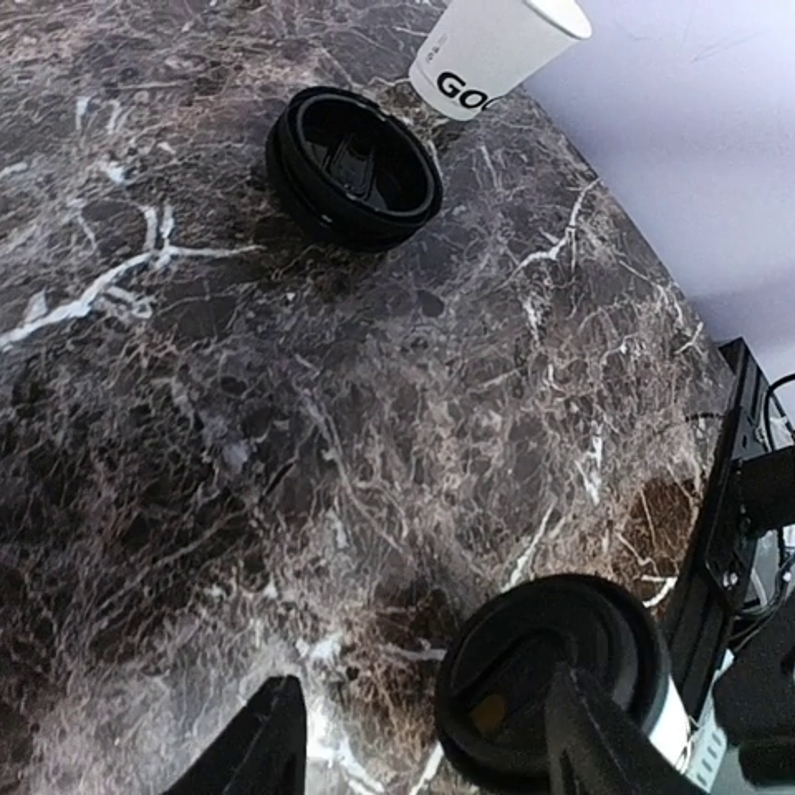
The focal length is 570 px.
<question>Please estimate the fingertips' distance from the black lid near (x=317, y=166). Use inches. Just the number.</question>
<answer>8.1</answer>
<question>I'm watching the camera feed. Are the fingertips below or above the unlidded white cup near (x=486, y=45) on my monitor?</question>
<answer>below</answer>
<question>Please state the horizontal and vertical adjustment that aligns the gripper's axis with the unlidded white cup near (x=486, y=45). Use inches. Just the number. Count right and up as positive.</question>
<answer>(1.6, 6.5)</answer>
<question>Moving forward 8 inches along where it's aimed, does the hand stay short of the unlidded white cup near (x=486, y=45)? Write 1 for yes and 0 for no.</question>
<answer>1</answer>
